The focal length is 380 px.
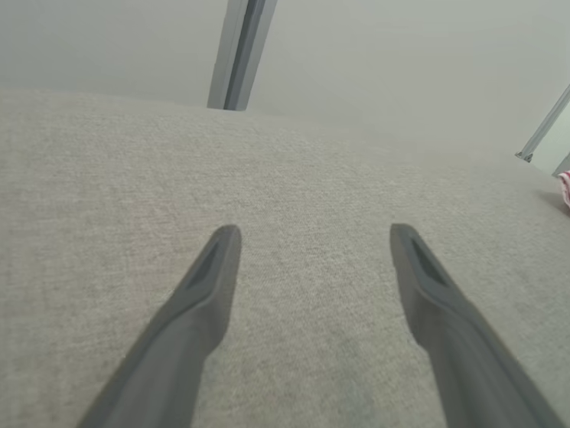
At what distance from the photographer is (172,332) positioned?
7.2 cm

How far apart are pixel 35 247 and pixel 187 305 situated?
0.08m

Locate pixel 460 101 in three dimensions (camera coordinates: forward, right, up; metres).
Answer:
(0.842, 0.410, 0.264)

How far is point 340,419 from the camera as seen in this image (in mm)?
110

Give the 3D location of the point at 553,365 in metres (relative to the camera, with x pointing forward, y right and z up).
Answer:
(0.153, 0.117, -0.066)

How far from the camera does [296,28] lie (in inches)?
22.63

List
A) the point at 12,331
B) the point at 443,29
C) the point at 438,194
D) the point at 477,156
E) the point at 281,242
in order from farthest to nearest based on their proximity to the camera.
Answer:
the point at 443,29 > the point at 477,156 > the point at 438,194 > the point at 281,242 > the point at 12,331

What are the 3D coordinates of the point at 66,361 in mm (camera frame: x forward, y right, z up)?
(104, -58, -39)

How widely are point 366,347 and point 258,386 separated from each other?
0.04 m

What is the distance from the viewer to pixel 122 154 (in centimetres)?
19.3

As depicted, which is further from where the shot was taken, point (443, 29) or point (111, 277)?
point (443, 29)

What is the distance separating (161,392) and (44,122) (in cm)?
18.7

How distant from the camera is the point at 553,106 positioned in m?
1.07

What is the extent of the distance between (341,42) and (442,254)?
523 millimetres

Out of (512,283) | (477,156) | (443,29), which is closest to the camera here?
(512,283)

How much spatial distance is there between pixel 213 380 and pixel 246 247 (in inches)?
2.34

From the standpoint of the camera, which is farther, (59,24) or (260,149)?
(59,24)

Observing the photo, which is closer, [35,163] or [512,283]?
[35,163]

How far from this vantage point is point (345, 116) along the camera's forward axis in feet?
2.36

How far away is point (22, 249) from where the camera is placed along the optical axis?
130 millimetres

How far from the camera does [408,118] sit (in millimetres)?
800

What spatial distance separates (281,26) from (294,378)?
21.94 inches

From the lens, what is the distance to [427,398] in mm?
124
